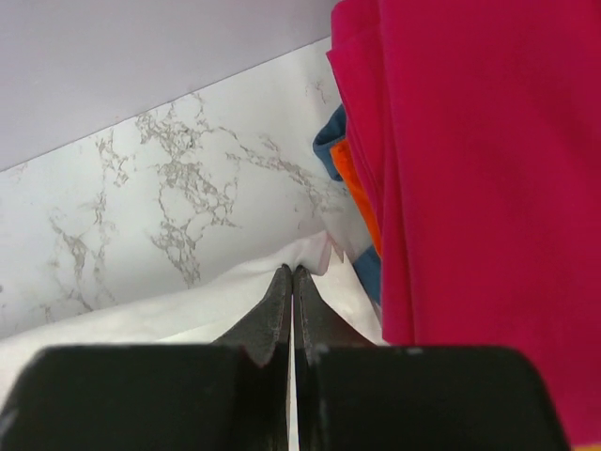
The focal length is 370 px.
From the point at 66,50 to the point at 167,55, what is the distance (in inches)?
2.21

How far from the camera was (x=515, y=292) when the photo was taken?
5.36 inches

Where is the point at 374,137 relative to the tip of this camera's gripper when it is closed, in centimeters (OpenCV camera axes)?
(3.6, -6.1, 1.6)

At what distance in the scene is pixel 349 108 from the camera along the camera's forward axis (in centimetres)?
17.3

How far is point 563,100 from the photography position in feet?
0.438

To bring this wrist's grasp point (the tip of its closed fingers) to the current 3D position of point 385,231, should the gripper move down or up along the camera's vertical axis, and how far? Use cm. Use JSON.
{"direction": "up", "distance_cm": 1.8}

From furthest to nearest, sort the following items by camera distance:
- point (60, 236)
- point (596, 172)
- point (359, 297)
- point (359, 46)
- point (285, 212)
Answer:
1. point (60, 236)
2. point (285, 212)
3. point (359, 297)
4. point (359, 46)
5. point (596, 172)

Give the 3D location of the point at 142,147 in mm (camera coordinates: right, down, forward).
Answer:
(-119, -59, 277)

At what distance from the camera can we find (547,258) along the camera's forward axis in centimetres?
13.4

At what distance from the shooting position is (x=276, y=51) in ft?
0.869

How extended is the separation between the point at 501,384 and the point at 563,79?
0.481ft

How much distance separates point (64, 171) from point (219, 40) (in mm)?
160

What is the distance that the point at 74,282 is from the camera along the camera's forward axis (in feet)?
0.891

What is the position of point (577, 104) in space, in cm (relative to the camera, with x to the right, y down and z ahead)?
(10.2, -4.4, 13.3)

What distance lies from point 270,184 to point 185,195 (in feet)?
0.210

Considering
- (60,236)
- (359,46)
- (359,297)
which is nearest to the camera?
(359,46)

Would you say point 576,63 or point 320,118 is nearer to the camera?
point 576,63

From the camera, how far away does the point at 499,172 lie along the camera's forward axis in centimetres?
13.8

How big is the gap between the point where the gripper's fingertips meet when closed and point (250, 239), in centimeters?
11.4

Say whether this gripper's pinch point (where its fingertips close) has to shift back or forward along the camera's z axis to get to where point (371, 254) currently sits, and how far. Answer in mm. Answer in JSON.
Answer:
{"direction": "forward", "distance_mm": 85}

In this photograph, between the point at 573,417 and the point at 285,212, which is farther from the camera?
the point at 285,212

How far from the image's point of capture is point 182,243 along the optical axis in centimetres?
26.4

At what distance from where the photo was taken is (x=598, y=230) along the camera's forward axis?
13.0cm

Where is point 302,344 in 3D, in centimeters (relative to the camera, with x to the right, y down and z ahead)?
(0.1, 2.5, 7.7)

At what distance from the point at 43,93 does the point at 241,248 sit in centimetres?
15.9

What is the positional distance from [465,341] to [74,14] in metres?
0.237

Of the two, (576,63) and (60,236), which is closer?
(576,63)
